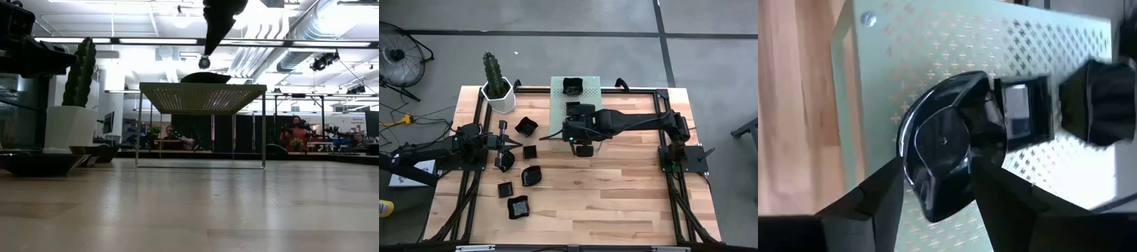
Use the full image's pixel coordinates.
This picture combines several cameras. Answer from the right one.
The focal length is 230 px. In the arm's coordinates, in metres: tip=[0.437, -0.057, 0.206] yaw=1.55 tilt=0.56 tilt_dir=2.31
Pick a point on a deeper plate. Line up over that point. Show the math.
Deeper plate: pixel (1104, 101)
Going straight down, the gripper lands at: (908, 157)
Gap right in the image: about 0.224 m
Gap up in the image: about 0.047 m
Image right, in the arm's axes = (cos(yaw), sin(yaw)) = (cos(1.55), sin(1.55)) = (0.021, 1.000)
Image up, in the arm's axes = (-sin(yaw), cos(yaw)) = (-1.000, 0.021)
Move = gap right * image right + gap up * image up = 0.224 * (0.021, 1.000) + 0.047 * (-1.000, 0.021) = (-0.042, 0.225) m
Goal = tip + move = (0.437, -0.057) + (-0.042, 0.225) = (0.395, 0.168) m
Length of the move = sqrt((-0.042)^2 + 0.225^2) = 0.229 m
Lined up to begin with (within 0.02 m)? 0.229 >= 0.02, so no
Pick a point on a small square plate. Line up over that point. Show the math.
Small square plate: pixel (1021, 111)
Going straight down, the gripper lands at: (908, 157)
Gap right in the image: about 0.104 m
Gap up in the image: about 0.032 m
Image right, in the arm's axes = (cos(yaw), sin(yaw)) = (cos(1.55), sin(1.55)) = (0.021, 1.000)
Image up, in the arm's axes = (-sin(yaw), cos(yaw)) = (-1.000, 0.021)
Move = gap right * image right + gap up * image up = 0.104 * (0.021, 1.000) + 0.032 * (-1.000, 0.021) = (-0.030, 0.105) m
Goal = tip + move = (0.437, -0.057) + (-0.030, 0.105) = (0.407, 0.048) m
Length of the move = sqrt((-0.030)^2 + 0.105^2) = 0.109 m
Lined up to begin with (within 0.02 m)? 0.109 >= 0.02, so no
